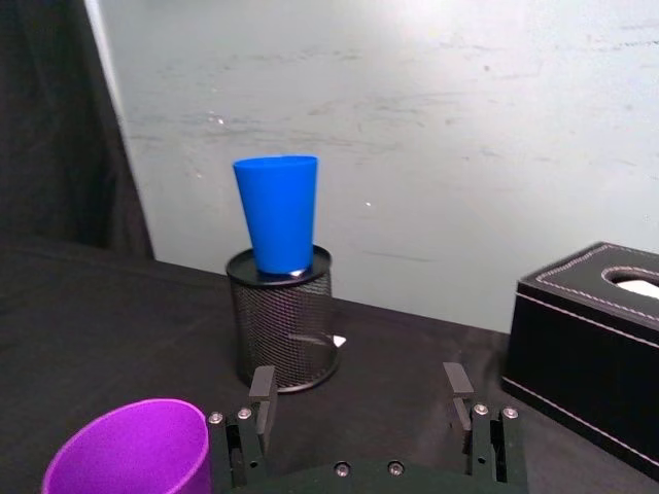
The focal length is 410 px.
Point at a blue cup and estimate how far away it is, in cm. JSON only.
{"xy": [275, 184], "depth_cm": 27.6}
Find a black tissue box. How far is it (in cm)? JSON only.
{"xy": [582, 364], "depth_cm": 25.7}
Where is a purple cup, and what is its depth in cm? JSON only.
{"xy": [147, 447], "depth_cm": 19.5}
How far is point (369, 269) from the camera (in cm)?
76.5
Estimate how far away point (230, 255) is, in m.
0.941
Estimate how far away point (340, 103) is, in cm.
68.3
